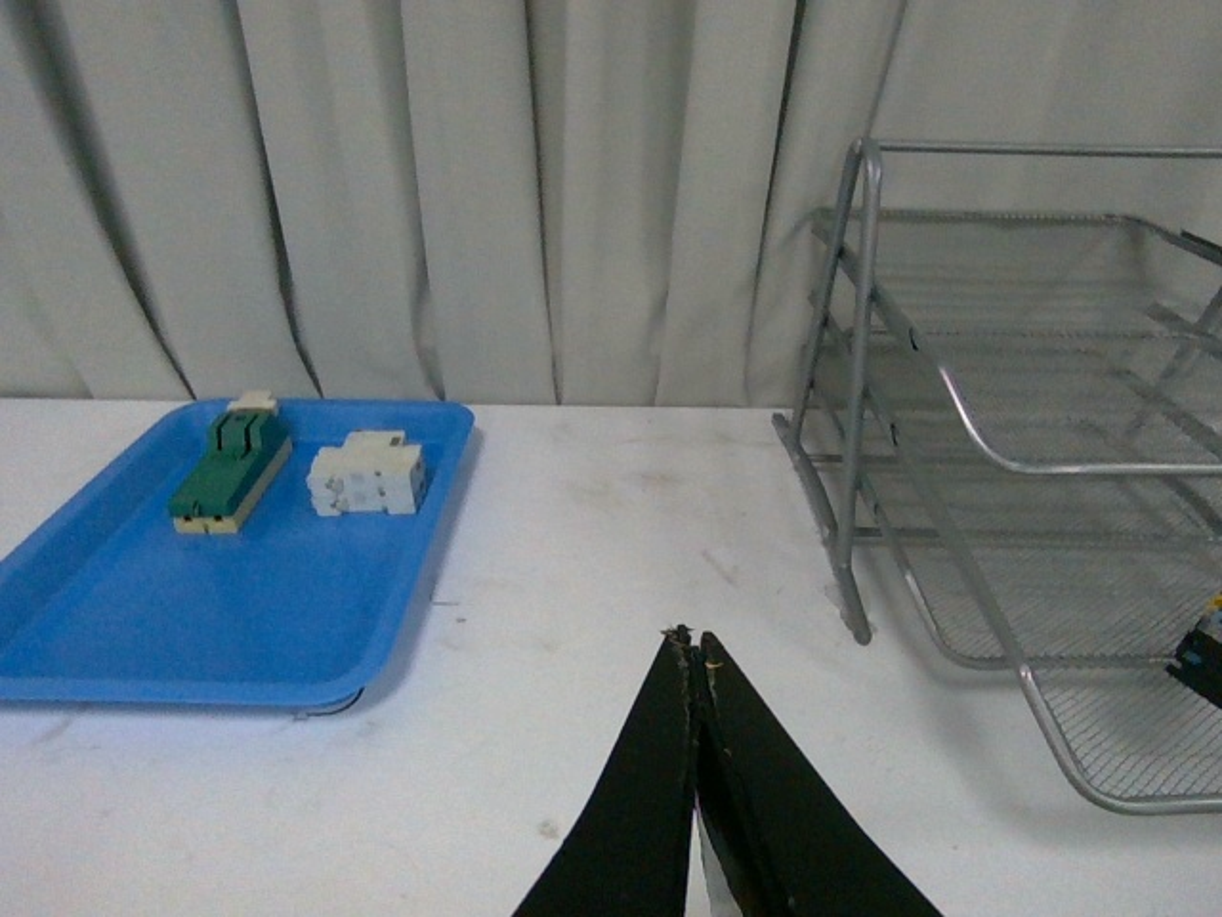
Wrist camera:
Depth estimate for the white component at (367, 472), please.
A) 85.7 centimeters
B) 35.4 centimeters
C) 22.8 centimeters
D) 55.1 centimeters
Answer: D) 55.1 centimeters
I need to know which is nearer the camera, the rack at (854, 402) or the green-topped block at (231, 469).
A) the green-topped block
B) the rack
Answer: B) the rack
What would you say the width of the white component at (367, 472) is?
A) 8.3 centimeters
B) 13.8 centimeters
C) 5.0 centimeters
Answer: A) 8.3 centimeters
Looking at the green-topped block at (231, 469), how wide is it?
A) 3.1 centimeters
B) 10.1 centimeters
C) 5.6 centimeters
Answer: C) 5.6 centimeters
